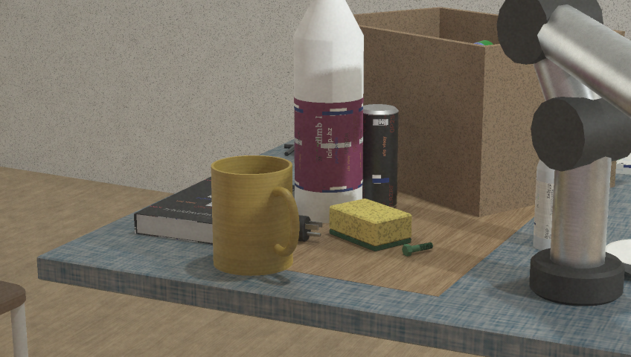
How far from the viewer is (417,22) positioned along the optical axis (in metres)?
1.837

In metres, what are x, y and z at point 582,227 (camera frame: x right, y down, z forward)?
(0.272, 0.050, 1.172)

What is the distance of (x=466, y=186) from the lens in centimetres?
149.3

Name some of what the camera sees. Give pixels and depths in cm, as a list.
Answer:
- sponge (370, 224): 134.4 cm
- bolt (415, 248): 133.4 cm

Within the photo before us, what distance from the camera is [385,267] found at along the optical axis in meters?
1.293

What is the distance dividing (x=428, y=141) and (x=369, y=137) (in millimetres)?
101

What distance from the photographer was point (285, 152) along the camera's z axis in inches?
71.33

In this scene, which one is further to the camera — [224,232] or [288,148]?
[288,148]

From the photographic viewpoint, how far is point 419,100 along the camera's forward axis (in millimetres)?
1547

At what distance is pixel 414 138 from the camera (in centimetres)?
156.8

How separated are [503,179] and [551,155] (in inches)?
13.06

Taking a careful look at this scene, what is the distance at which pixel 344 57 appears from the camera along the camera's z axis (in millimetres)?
1409

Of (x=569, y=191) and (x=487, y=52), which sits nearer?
(x=569, y=191)

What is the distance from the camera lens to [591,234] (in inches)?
46.23

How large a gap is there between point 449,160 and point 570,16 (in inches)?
16.51

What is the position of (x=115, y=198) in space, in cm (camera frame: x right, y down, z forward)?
(-80.4, 7.9, 462.9)

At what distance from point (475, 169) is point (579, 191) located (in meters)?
0.319
